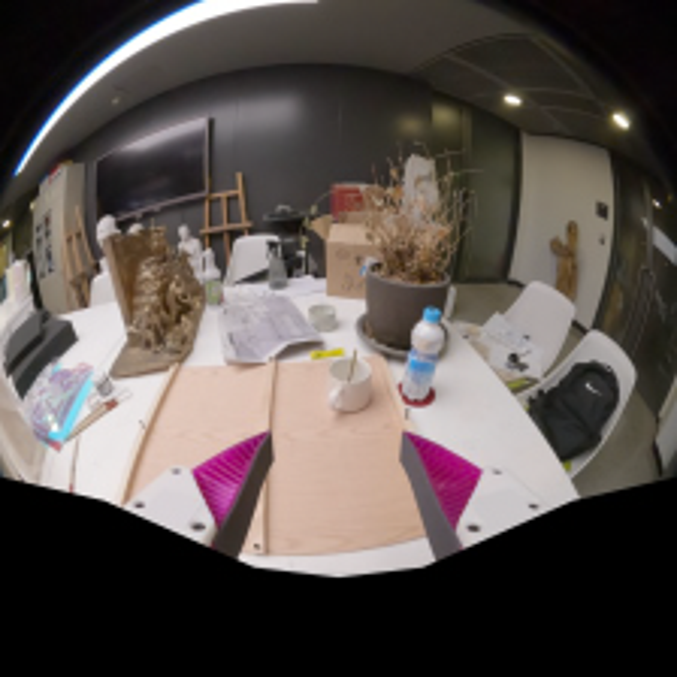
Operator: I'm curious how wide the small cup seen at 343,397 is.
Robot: 7.5 cm
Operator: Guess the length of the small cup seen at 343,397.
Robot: 10.8 cm
